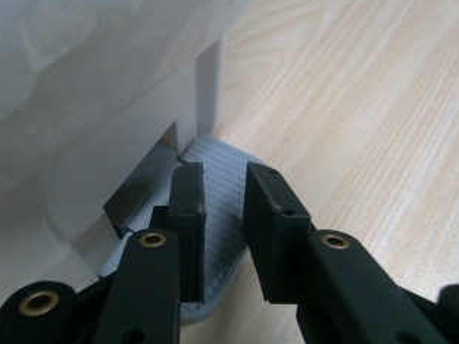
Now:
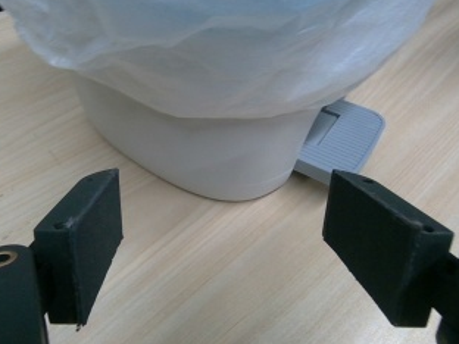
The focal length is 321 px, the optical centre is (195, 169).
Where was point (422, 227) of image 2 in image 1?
on the gripper
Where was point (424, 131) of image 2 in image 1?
[366, 134]
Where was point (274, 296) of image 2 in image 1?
out of view
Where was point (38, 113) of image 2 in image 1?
out of view
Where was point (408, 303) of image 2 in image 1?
on the gripper
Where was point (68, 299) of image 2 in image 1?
on the gripper
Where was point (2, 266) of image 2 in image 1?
on the gripper
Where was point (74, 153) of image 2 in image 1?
out of view
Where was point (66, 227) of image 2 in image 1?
on the gripper
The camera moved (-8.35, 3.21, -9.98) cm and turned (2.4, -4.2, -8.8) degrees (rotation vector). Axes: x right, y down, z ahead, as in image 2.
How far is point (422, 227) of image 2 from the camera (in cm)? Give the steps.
Same point in image 1: it moves with the camera, so can't triangulate
Estimated depth ≈ 6.7 cm
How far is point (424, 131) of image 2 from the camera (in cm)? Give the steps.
Same point in image 1: (366, 134)
Lens distortion: small
Without the rotation = (366, 134) rotated by (-2.4, 4.2, 8.8) degrees = (400, 176)
Disparity in y = 176 - 131 = 45 px
Pixels from centre = 176 - 169 = 7 px
Depth = (focal length × move down - pixels from centre × move ahead) / disparity = (321 × 3.21 - 7 × (-9.98)) / 45 = (1030.41 - (-69.86)) / 45 = 1100.27 / 45 = 24.5 cm
